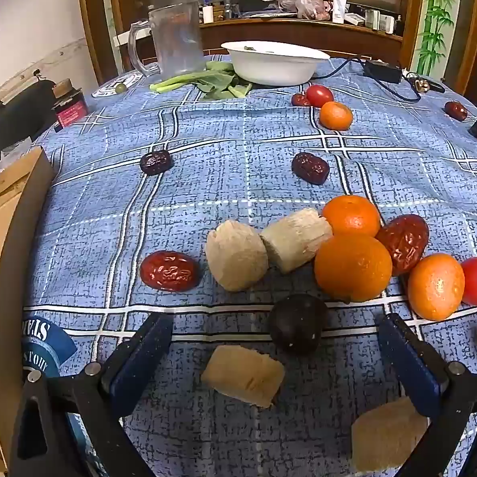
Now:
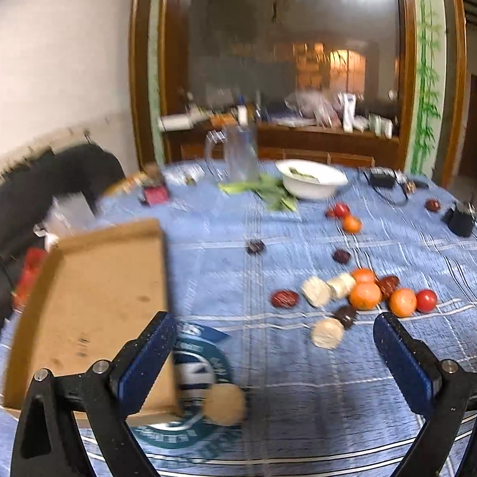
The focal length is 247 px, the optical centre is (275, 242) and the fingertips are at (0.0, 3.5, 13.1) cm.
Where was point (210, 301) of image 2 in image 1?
[69, 273]
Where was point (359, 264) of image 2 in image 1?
[347, 186]
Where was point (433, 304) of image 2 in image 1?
out of view
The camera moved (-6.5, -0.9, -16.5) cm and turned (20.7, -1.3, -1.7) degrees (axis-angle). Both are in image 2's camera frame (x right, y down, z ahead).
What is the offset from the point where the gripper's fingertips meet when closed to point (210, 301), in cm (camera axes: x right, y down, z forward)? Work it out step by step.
In image 1: (69, 273)
Lens distortion: too large to triangulate
Depth ≈ 27.6 cm
Right of the camera ≈ -7.6 cm
Down from the camera ≈ 6.9 cm
Offset = (right, down, depth) - fingertips = (-7.6, 6.9, 27.6) - (0.0, 3.5, 13.1) = (-7.6, 3.4, 14.5) cm
Between the fingers? no
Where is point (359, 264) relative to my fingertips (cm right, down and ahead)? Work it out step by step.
In image 1: (347, 186)
Lens distortion: too large to triangulate
Depth ≈ 33.3 cm
Right of the camera ≈ 11.9 cm
Down from the camera ≈ 3.1 cm
Offset = (right, down, depth) - fingertips = (11.9, 3.1, 33.3) - (0.0, 3.5, 13.1) = (11.9, -0.4, 20.2) cm
Between the fingers? no
